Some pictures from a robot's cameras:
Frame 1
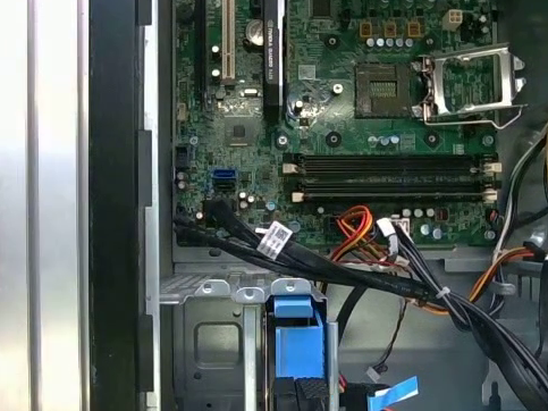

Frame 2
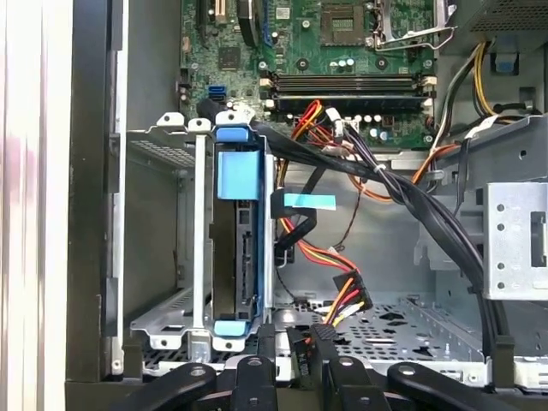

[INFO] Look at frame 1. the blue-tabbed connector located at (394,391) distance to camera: 18.6 centimetres.
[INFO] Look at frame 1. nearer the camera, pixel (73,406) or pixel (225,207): Pixel (225,207).
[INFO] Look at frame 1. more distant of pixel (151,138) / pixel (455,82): Pixel (455,82).
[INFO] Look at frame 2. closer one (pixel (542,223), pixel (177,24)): Pixel (542,223).
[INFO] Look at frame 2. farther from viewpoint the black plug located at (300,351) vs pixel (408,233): Pixel (408,233).
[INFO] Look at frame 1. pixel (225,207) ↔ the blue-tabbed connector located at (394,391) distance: 15.3 centimetres.
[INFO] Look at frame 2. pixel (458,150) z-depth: 26.4 centimetres.
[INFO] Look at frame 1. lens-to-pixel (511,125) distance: 35.8 centimetres.
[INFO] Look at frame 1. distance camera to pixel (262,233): 28.0 centimetres.
